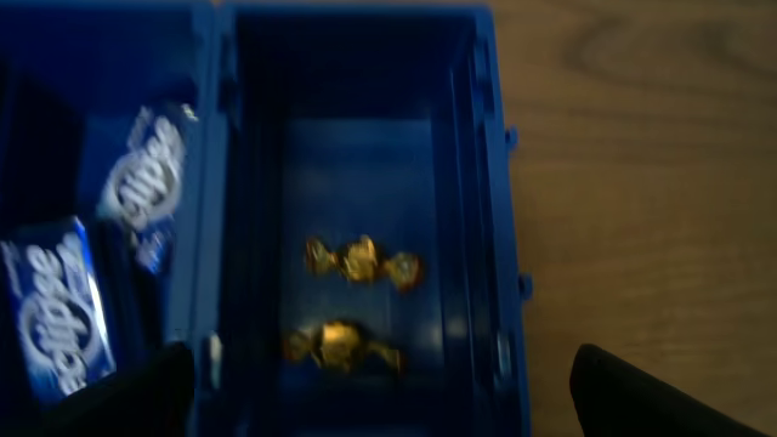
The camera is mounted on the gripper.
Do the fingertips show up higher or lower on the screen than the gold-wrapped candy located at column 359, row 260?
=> The fingertips are lower in the photo.
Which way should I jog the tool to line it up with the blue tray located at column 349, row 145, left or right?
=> It's left for the blue tray located at column 349, row 145.
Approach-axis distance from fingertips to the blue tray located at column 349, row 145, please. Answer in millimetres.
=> Estimated 134 mm.
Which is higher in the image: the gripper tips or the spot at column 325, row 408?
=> In the image, the gripper tips appear higher than the spot at column 325, row 408.
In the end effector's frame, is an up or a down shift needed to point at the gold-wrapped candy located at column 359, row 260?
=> Move the gripper down.
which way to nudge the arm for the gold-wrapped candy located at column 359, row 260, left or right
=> Left, judging by the image.
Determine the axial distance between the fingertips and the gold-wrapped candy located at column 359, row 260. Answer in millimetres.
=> 87 mm along the approach axis.
